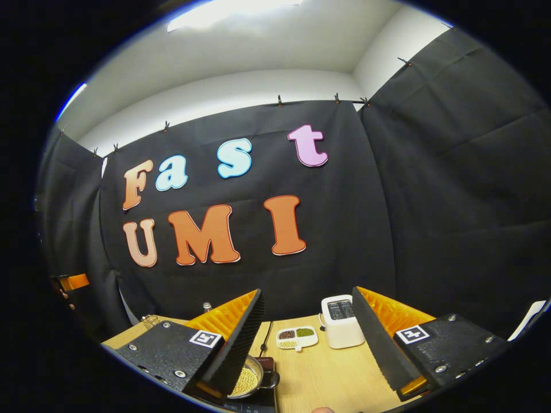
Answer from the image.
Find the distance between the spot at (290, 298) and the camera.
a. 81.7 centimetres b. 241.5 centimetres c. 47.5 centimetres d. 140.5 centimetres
a
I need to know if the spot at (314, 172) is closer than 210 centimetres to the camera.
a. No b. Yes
b
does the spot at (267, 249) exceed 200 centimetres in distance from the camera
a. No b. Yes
a
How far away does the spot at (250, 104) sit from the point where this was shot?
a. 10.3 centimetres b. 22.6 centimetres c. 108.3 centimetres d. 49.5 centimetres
c
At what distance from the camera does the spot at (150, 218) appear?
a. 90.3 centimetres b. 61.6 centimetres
a
